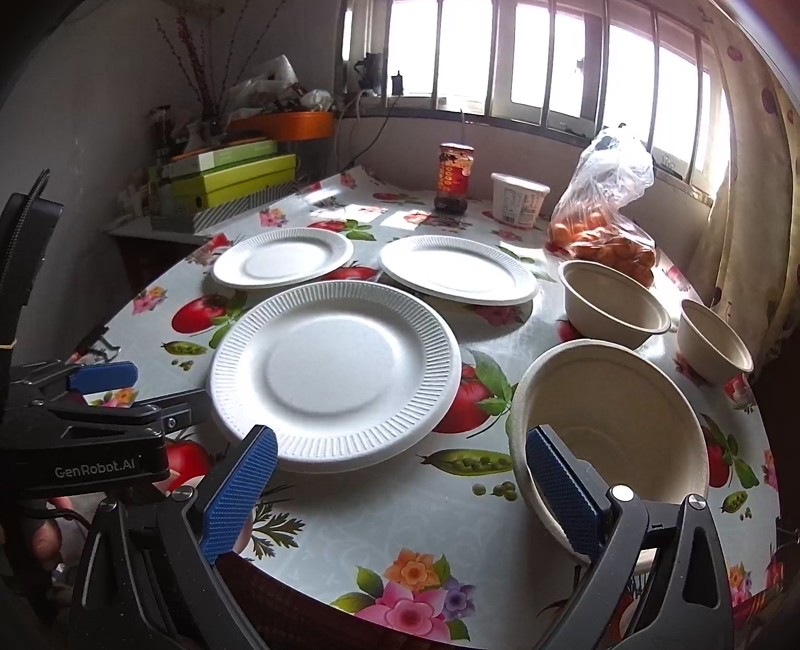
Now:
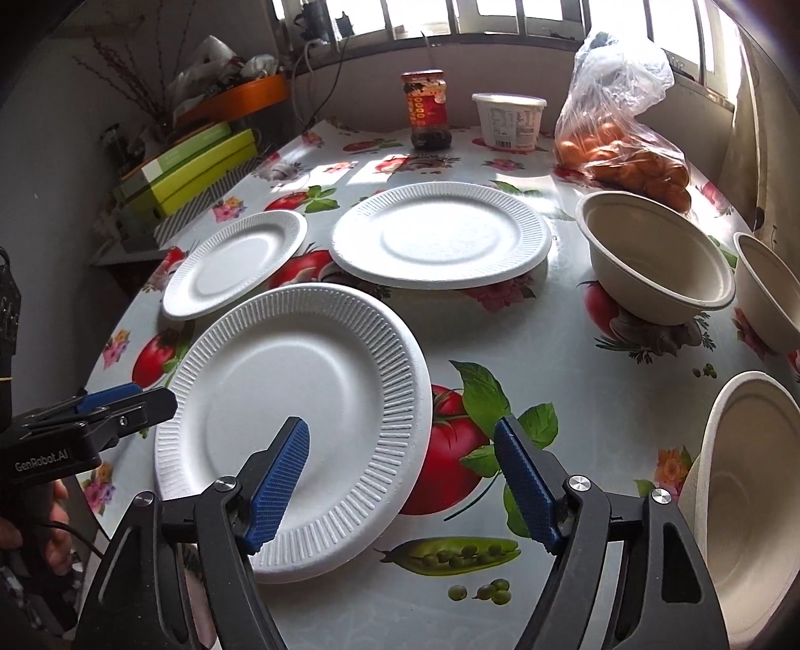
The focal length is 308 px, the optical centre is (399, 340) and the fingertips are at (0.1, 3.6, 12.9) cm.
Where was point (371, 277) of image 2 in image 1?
[414, 286]
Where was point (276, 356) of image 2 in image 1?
[336, 324]
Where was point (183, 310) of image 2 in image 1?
[238, 281]
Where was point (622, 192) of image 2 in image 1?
[595, 263]
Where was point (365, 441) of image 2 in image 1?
[411, 383]
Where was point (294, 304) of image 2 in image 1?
[355, 293]
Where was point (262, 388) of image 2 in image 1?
[323, 344]
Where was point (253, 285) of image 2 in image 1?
[306, 278]
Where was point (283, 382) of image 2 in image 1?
[343, 342]
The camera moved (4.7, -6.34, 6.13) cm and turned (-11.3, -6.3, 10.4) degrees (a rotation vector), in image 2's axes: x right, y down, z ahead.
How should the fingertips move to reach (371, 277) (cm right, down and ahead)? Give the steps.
Same point in image 1: (414, 286)
Lens distortion: small
With the camera's turn undone = (414, 286) rotated by (11.3, 6.3, -10.4) degrees = (434, 214)
Shift in x = 434 − 371 = 63 px
Pixels from centre = 434 − 399 = 35 px
Depth = (focal length × move right − pixels from centre × move ahead) / shift = (308 × 4.7 − 35 × 6.13) / 63 = (1447.6 − 214.55) / 63 = 1233.05 / 63 = 19.6 cm
Right of the camera = (x − centre x) × depth / focal length = (371 − 399) × 19.6 / 308 = -1.8 cm
Down from the camera = (y − centre y) × depth / focal length = (277 − 340) × 19.6 / 308 = -4.0 cm
From the fingertips = (right, down, depth) − fingertips = (-1.8, -4.0, 19.6) − (0.1, 3.6, 12.9) = (-1.9, -7.6, 6.7) cm
Between the fingers? no
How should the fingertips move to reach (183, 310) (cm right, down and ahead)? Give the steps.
Same point in image 1: (238, 281)
Lens distortion: too large to triangulate
Estimated depth ≈ 23.7 cm
Right of the camera ≈ -20.2 cm
Down from the camera ≈ -2.9 cm
From the fingertips = (right, down, depth) − fingertips = (-20.2, -2.9, 23.7) − (0.1, 3.6, 12.9) = (-20.3, -6.5, 10.8) cm
Between the fingers? no
